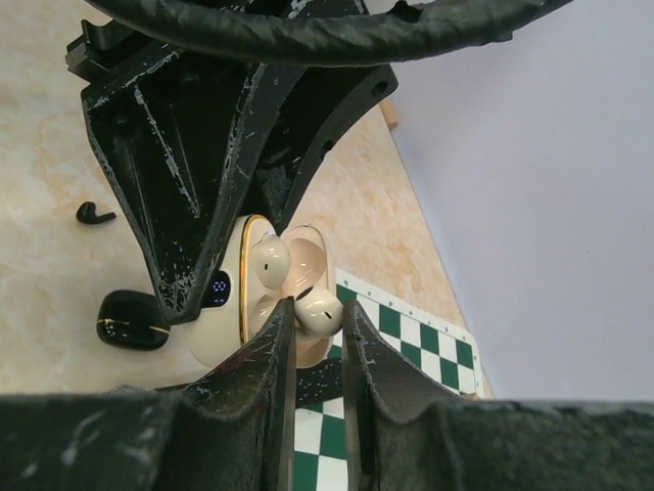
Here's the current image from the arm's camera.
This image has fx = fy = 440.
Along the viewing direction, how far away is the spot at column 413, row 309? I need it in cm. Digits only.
58.8

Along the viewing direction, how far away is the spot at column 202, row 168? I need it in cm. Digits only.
14.9

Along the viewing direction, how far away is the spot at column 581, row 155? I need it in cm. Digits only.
56.2

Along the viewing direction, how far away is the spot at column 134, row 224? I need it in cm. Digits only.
15.3

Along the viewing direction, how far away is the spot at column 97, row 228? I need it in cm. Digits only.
36.4

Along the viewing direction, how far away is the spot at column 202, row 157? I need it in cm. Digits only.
14.9

